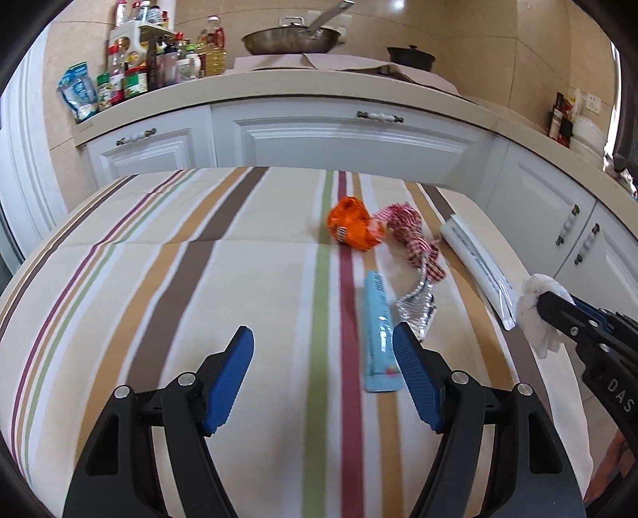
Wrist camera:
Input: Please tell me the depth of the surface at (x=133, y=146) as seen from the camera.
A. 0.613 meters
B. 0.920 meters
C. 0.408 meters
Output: C
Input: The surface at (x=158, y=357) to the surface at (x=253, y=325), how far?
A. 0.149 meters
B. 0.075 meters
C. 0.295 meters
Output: B
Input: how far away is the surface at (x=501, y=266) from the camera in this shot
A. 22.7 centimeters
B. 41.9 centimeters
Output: A
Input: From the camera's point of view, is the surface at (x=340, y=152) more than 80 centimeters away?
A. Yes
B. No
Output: B
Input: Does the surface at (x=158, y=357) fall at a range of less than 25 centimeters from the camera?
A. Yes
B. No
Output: A
